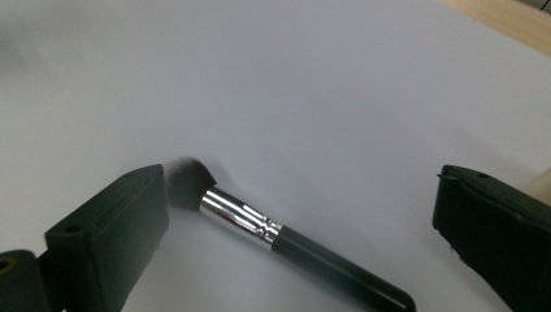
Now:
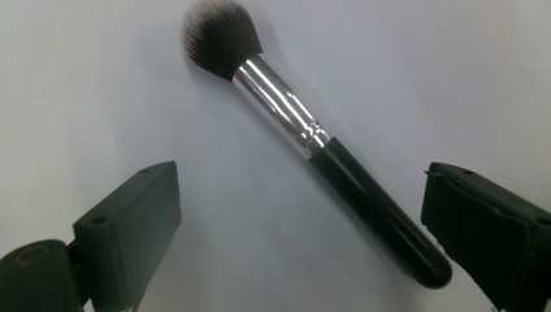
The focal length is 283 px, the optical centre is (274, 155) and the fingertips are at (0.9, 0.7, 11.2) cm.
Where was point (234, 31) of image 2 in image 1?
[194, 175]
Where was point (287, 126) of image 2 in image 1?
[248, 229]
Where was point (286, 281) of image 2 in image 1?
out of view
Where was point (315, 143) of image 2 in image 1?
[271, 234]
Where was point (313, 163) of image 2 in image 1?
[274, 249]
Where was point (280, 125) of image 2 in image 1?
[242, 229]
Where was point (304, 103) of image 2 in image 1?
[255, 208]
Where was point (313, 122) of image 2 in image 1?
[265, 219]
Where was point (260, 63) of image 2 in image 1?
[216, 190]
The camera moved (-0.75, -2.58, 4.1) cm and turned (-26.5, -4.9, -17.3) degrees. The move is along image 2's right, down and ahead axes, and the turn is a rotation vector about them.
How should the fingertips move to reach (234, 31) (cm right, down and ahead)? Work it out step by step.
Same point in image 1: (194, 175)
Lens distortion: small
Corrected for the turn = (194, 175) rotated by (26.5, 4.9, 17.3) degrees = (232, 17)
Disparity in y = 17 − 31 = -14 px
Pixels from centre = 17 − 155 = -138 px
Depth = (focal length × move down − pixels from centre × move ahead) ÷ disparity = (283 × (-2.58) − (-138) × 4.1) ÷ (-14) = (-730.14 − (-565.8)) ÷ (-14) = -164.34 ÷ (-14) = 11.7 cm
Right of the camera = (x − centre x) × depth ÷ focal length = (234 − 274) × 11.7 ÷ 283 = -1.7 cm
Down from the camera = (y − centre y) × depth ÷ focal length = (31 − 155) × 11.7 ÷ 283 = -5.1 cm
Offset = (right, down, depth) − fingertips = (-1.7, -5.1, 11.7) − (0.9, 0.7, 11.2) = (-2.6, -5.8, 0.5) cm
Between the fingers? no
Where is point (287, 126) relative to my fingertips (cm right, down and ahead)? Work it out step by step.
Same point in image 1: (248, 229)
Lens distortion: small
Corrected for the turn = (248, 229) rotated by (26.5, 4.9, 17.3) degrees = (272, 90)
Disparity in y = 90 − 126 = -36 px
Pixels from centre = 90 − 155 = -65 px
Depth = (focal length × move down − pixels from centre × move ahead) ÷ disparity = (283 × (-2.58) − (-65) × 4.1) ÷ (-36) = (-730.14 − (-266.5)) ÷ (-36) = -463.64 ÷ (-36) = 12.9 cm
Right of the camera = (x − centre x) × depth ÷ focal length = (287 − 274) × 12.9 ÷ 283 = 0.6 cm
Down from the camera = (y − centre y) × depth ÷ focal length = (126 − 155) × 12.9 ÷ 283 = -1.3 cm
Offset = (right, down, depth) − fingertips = (0.6, -1.3, 12.9) − (0.9, 0.7, 11.2) = (-0.3, -2.0, 1.7) cm
Between the fingers? no
